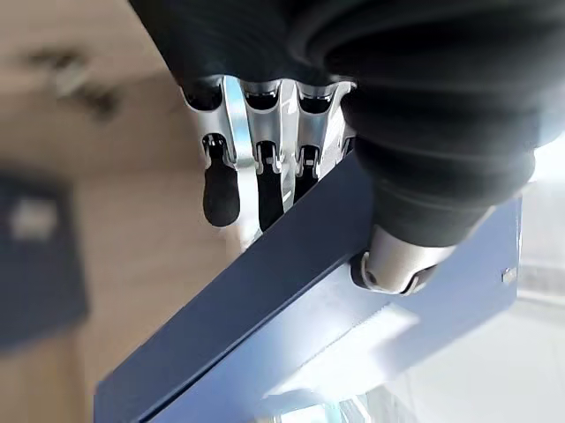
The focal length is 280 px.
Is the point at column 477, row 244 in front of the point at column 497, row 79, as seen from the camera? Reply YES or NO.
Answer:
NO
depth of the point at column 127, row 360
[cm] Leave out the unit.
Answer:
15.6
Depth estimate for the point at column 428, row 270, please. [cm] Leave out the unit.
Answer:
9.6
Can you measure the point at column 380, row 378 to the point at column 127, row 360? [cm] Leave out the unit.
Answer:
22.2
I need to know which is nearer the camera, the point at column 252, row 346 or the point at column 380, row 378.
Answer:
point at column 252, row 346
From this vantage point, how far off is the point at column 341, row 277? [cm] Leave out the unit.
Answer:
10.2
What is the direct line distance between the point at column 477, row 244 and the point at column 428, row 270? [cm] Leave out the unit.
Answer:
5.9
